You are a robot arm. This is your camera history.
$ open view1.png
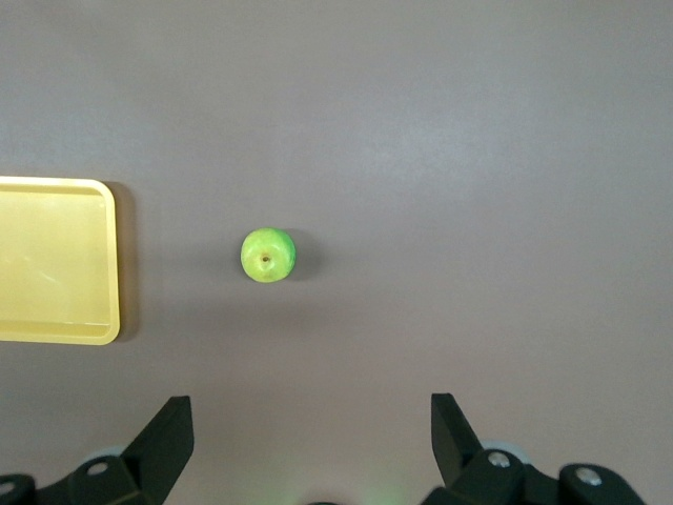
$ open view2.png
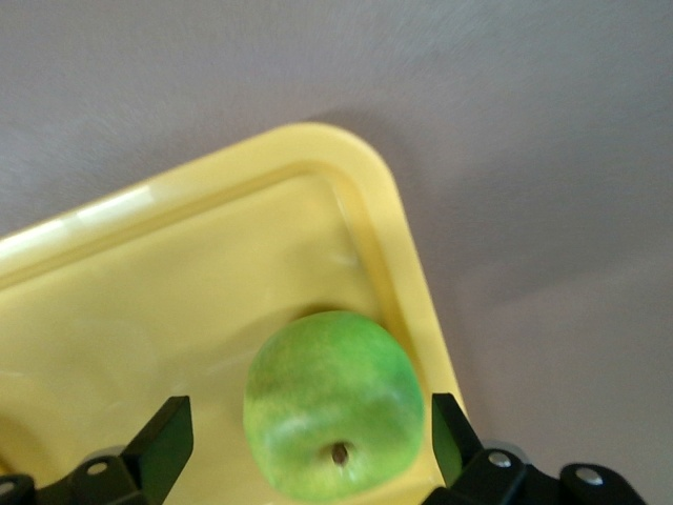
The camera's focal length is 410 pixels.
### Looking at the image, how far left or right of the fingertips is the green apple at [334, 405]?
0.9 cm right

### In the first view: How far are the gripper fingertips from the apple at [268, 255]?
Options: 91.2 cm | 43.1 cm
43.1 cm

